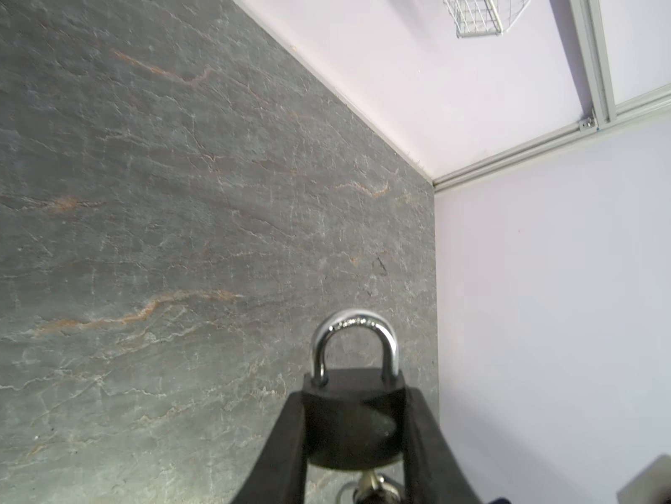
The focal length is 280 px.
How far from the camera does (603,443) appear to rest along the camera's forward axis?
18.67 inches

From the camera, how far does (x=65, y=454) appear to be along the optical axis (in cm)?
24.4

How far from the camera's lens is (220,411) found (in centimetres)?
32.7

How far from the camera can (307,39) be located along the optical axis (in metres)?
0.508

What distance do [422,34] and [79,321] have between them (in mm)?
606

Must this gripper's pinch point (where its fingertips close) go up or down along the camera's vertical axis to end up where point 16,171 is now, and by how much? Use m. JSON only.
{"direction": "up", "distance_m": 0.114}

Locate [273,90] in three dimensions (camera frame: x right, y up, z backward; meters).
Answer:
(-0.098, 0.244, -0.459)

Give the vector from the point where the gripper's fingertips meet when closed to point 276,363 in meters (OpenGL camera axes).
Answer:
(-0.081, -0.088, -0.288)

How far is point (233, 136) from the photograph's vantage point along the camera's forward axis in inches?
15.61

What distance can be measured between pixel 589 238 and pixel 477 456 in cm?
48.4

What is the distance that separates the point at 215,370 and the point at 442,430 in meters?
0.547

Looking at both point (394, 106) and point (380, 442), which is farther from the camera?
point (394, 106)

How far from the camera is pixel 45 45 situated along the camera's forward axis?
0.914ft

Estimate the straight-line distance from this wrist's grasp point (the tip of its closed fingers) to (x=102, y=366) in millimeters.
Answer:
280

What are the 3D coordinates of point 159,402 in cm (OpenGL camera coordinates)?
(-17.4, -13.9, -29.1)

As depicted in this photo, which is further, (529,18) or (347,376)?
(529,18)

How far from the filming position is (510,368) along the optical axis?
0.588m

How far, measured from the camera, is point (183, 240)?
0.331 meters

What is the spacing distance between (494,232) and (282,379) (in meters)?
0.596

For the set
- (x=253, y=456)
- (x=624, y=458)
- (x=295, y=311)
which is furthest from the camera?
(x=624, y=458)

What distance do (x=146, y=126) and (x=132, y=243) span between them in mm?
126

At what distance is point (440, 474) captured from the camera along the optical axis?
6.1 centimetres

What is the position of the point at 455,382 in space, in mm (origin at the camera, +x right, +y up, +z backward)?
(279, -282, -645)

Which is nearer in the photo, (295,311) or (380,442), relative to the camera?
(380,442)

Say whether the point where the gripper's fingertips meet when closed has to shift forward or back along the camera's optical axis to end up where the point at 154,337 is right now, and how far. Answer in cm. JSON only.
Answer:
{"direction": "forward", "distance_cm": 20.3}

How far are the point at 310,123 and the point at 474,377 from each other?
609mm

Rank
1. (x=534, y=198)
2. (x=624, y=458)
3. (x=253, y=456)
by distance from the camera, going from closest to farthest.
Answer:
(x=253, y=456)
(x=624, y=458)
(x=534, y=198)
